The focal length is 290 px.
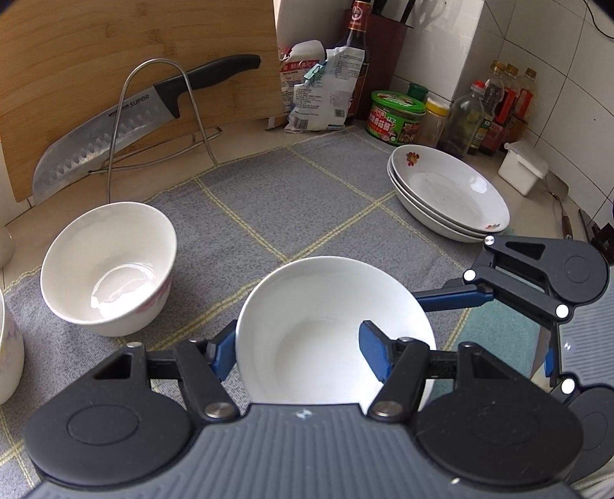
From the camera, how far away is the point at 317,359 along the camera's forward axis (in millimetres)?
158

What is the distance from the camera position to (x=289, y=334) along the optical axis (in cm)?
15.9

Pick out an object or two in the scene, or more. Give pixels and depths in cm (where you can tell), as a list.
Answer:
- cutting board (115, 58): 19.0 cm
- knife (127, 123): 22.8 cm
- white bowl (307, 330): 16.5 cm
- wire rack (161, 127)
- grey checked cloth (276, 200): 31.1 cm

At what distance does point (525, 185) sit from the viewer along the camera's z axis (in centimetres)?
46.5

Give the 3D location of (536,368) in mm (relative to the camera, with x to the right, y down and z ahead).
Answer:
(243, 115, 209)

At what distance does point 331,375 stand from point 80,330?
0.196 meters

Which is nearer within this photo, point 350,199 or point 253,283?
point 253,283

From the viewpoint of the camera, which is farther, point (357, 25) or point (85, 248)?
point (357, 25)

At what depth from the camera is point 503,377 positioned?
67 mm

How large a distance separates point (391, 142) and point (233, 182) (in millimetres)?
305

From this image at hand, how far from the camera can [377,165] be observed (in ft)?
1.326

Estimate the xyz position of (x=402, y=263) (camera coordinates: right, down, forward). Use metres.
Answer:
(0.099, 0.005, 0.278)

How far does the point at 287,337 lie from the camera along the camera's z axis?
0.158 metres

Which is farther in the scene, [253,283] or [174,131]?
[174,131]

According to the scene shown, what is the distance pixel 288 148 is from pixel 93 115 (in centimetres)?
26.7

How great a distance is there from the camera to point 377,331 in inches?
4.95

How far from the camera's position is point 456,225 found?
0.275 meters

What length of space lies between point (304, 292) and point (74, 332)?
187mm
